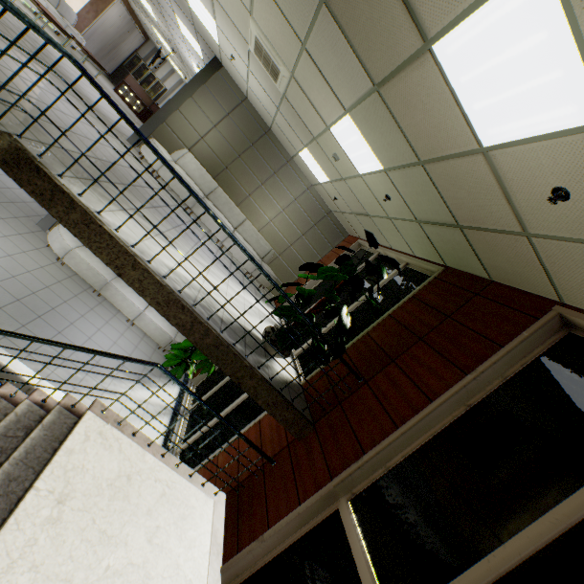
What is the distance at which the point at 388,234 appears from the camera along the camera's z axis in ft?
22.0

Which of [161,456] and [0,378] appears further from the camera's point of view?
[161,456]

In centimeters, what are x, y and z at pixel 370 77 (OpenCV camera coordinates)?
(87, -240, 340)

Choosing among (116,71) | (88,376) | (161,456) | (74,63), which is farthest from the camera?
(116,71)

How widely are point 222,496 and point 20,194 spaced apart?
32.9 ft

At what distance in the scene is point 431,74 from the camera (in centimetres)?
266

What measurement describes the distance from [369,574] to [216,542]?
2096 mm

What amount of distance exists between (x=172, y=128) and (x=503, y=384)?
932 centimetres

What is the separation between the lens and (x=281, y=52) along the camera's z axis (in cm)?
470

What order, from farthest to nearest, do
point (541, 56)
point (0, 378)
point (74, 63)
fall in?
point (0, 378) → point (74, 63) → point (541, 56)

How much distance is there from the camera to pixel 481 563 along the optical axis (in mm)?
2428

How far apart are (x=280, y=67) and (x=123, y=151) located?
13.4 feet

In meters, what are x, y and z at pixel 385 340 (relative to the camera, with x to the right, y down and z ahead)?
(1.49, 0.77, 4.95)

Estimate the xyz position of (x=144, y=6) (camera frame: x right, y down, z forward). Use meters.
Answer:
(-5.68, -10.98, 11.51)

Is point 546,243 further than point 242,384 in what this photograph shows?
No

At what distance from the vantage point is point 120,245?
3.37 meters

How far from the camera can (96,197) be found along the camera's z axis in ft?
12.1

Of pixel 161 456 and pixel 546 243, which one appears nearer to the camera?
pixel 546 243

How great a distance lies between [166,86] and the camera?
18.0 m

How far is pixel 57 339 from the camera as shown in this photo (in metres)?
6.38

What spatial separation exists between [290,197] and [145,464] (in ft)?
25.4

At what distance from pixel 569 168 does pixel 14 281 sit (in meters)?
9.04

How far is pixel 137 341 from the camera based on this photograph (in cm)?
865
